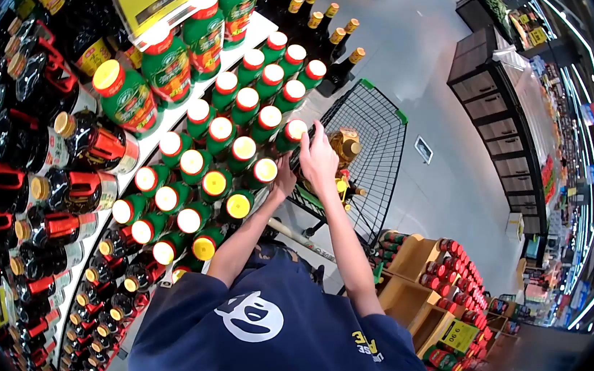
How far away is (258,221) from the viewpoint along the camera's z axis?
53.0 centimetres

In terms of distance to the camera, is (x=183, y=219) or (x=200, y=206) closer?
(x=183, y=219)

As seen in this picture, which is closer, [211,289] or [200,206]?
[211,289]

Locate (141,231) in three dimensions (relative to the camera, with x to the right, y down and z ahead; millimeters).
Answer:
(-342, 107, 400)

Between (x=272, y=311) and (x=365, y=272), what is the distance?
0.23 m

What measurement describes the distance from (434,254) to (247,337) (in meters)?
1.44

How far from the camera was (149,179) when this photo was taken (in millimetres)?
410

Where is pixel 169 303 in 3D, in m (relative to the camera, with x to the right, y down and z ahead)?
(-0.176, 0.166, 0.242)

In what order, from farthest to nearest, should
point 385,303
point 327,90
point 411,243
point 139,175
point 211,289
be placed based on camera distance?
point 411,243 > point 385,303 > point 327,90 > point 139,175 > point 211,289

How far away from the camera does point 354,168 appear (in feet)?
4.33

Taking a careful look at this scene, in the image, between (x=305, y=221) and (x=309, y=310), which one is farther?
(x=305, y=221)

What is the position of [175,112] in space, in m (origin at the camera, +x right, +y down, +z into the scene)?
(-0.285, -0.168, 0.446)

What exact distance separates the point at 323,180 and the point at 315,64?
1.067 ft

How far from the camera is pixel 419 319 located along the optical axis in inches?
37.77

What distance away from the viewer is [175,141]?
43.4cm

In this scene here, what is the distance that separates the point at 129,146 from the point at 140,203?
162 millimetres

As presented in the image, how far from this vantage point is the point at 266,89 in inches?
21.58

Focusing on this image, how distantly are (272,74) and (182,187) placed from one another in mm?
353

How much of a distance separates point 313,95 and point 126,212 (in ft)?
2.35

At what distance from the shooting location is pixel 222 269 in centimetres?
40.6

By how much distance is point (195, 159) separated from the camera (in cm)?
43.8

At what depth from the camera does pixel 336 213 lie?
0.46 metres

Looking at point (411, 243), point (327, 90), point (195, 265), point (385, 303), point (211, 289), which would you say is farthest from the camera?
point (411, 243)
